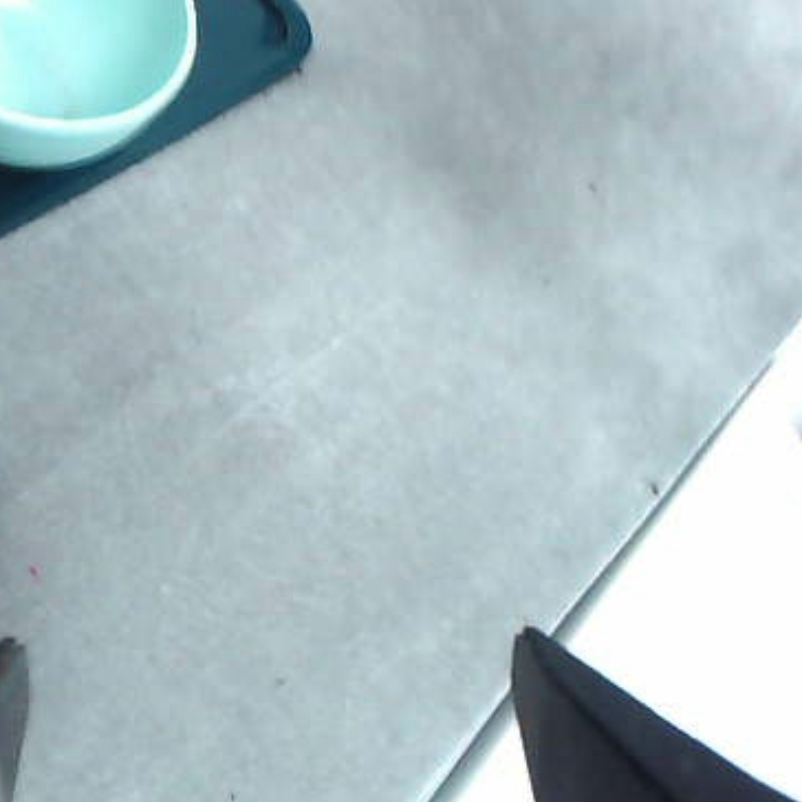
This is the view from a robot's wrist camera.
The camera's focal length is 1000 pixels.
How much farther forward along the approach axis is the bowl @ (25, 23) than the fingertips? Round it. 0.32m.
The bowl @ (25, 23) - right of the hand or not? No.
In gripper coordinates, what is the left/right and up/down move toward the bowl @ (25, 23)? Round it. Left 0.10m, up 0.08m.
